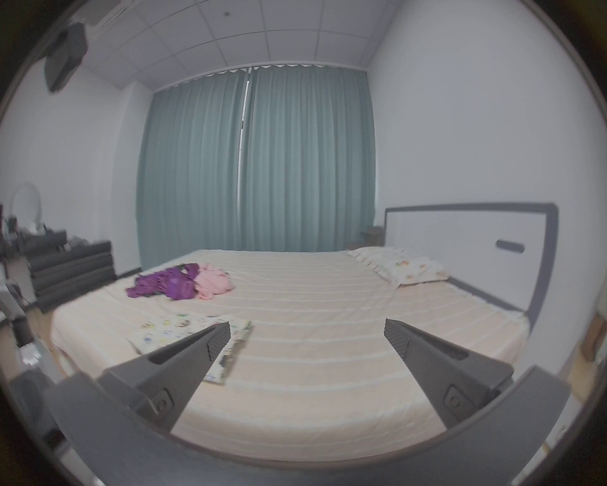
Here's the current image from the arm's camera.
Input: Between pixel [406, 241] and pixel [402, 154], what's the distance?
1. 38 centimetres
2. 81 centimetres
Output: 2. 81 centimetres
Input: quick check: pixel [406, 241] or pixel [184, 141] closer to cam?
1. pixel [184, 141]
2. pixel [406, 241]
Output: 2. pixel [406, 241]
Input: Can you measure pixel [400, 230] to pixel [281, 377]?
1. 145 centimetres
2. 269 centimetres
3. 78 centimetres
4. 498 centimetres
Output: 1. 145 centimetres
